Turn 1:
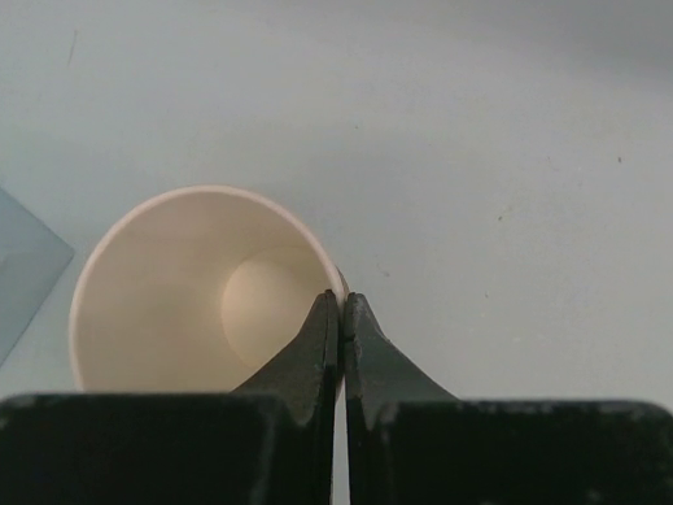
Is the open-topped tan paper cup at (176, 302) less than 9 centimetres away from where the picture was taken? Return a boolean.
false

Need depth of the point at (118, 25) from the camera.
approximately 28.8 centimetres

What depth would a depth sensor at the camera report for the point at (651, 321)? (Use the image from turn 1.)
approximately 24.2 centimetres

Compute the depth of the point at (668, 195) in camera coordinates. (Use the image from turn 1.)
approximately 24.1 centimetres

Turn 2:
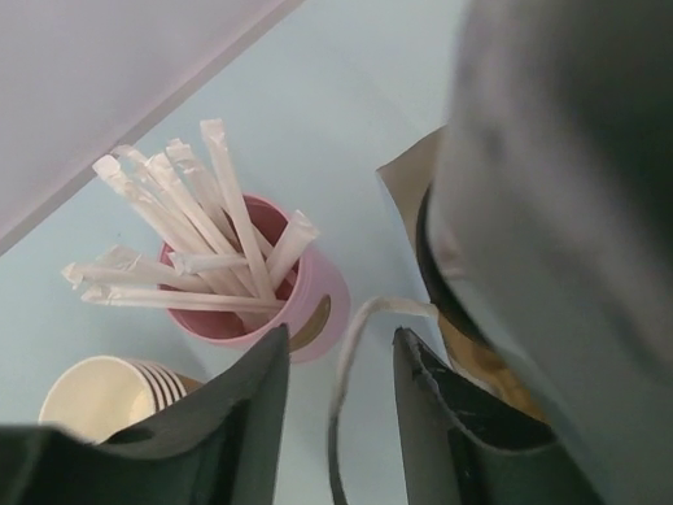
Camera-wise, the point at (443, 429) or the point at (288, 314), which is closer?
the point at (443, 429)

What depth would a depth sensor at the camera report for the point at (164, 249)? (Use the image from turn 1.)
approximately 17.1 centimetres

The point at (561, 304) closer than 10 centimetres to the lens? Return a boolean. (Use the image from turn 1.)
false

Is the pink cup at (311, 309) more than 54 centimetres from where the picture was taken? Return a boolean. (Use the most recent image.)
false

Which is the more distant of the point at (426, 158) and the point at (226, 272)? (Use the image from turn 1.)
the point at (426, 158)

